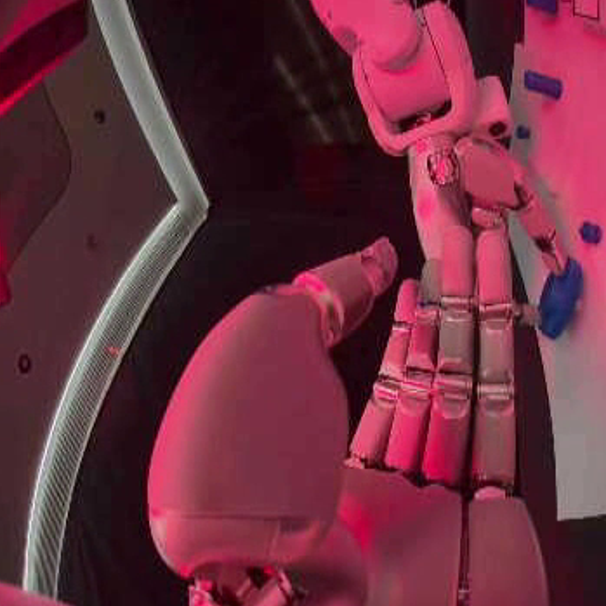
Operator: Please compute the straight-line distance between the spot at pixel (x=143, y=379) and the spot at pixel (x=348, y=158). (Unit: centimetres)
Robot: 148.9 centimetres
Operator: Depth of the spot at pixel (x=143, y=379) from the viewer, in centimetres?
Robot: 113.2 centimetres
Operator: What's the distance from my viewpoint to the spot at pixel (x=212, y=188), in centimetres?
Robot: 184.6 centimetres
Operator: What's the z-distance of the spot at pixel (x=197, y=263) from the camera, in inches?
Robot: 58.8 inches
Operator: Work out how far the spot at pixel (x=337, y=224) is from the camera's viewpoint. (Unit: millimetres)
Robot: 1050 millimetres
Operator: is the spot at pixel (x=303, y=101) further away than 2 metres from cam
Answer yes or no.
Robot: No
